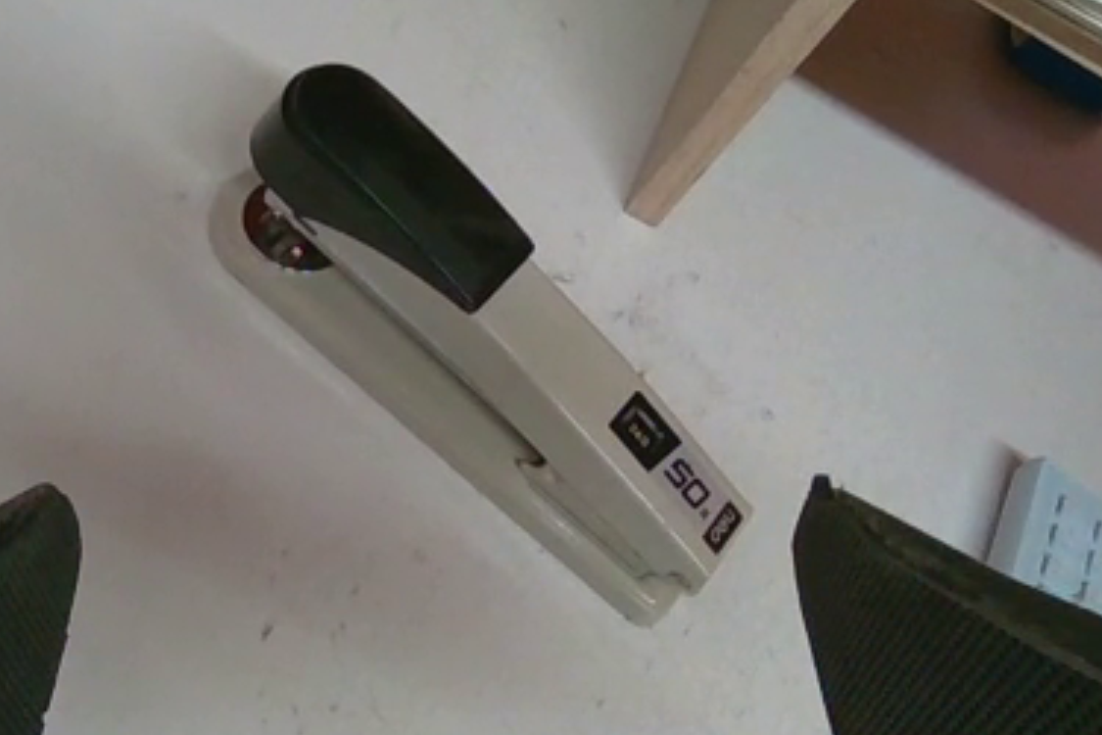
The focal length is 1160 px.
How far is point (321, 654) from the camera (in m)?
0.26
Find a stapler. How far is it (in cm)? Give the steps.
Position in the image: (365, 233)
Opposite edges: (253, 132), (724, 549)
Apparent size = sqrt((724 - 253)**2 + (549 - 132)**2) = 629 px
Real size ~ 14.1 cm
Distance from the camera = focal length * real size / apparent size = 1160 * 14.1 / 629 = 26.0 cm
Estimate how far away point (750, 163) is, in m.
0.37
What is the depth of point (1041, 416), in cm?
35.9
